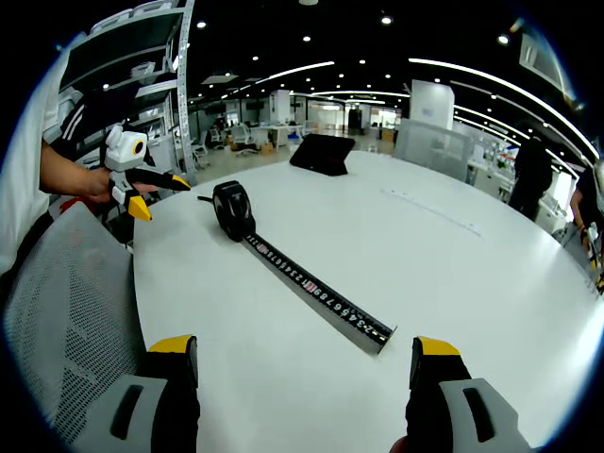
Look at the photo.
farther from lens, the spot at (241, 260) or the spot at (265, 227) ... The spot at (265, 227).
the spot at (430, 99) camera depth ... 340.8 cm.
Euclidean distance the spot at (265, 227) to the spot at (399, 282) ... 22.6 cm.
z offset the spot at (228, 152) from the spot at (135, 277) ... 416.3 cm.
